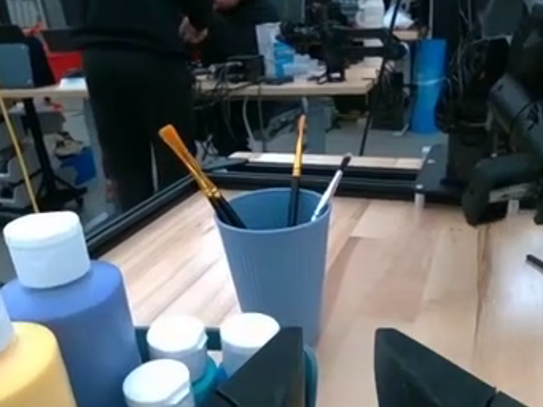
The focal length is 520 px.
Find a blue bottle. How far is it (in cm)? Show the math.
Location: (64, 293)
Edges: (15, 221), (124, 380)
Size in pixels = sqrt((124 - 15)^2 + (380 - 221)^2) = 193 px
True size: about 7.7 cm
Distance from the camera = focal length * true size / size in pixels = 520 * 7.7 / 193 = 20.7 cm
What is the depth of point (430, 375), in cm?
8.0
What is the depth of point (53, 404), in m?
0.169
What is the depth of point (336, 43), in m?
2.021
